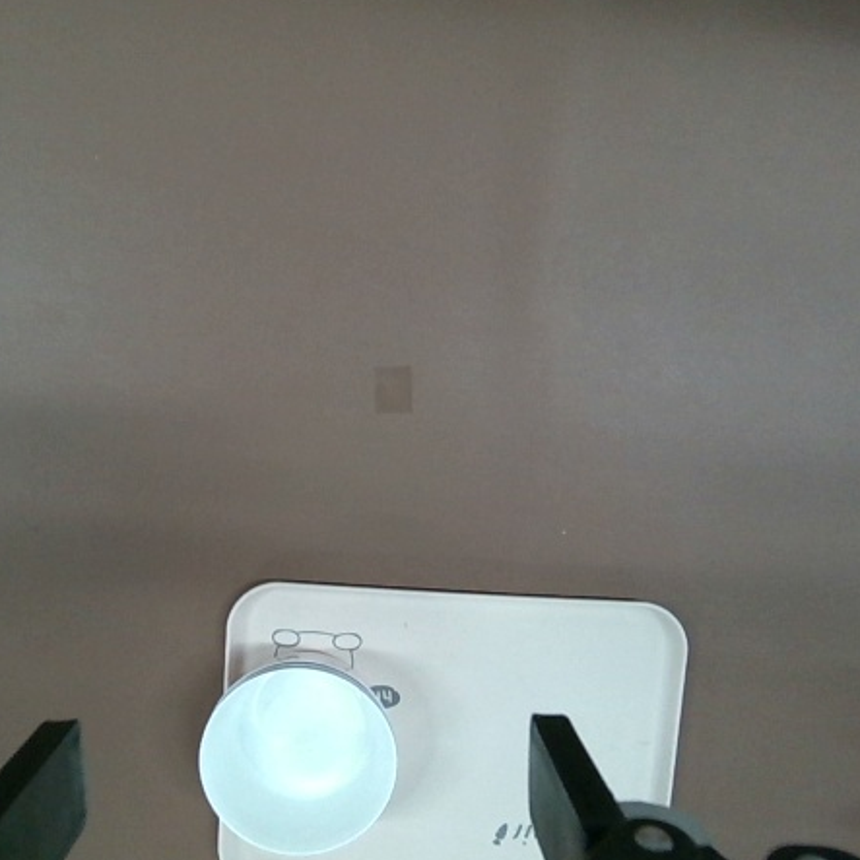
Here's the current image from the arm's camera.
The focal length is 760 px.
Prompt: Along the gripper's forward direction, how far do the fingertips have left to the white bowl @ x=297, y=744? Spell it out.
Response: three hundred fourteen millimetres

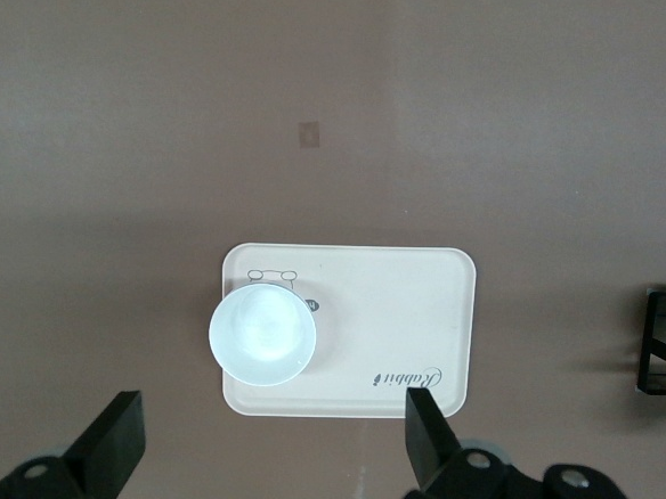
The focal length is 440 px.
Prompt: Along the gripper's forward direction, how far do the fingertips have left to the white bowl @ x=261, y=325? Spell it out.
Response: three hundred sixty millimetres

